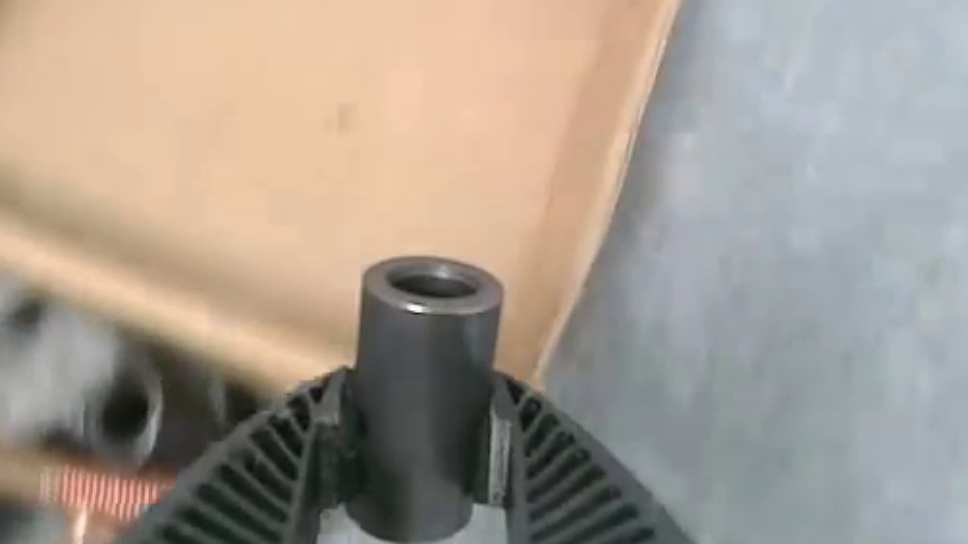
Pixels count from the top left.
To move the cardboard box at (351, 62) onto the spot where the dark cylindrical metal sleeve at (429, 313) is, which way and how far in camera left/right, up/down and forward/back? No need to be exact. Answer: 28 mm to the right, 60 mm down, 132 mm back
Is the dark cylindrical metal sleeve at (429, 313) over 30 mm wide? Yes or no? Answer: No
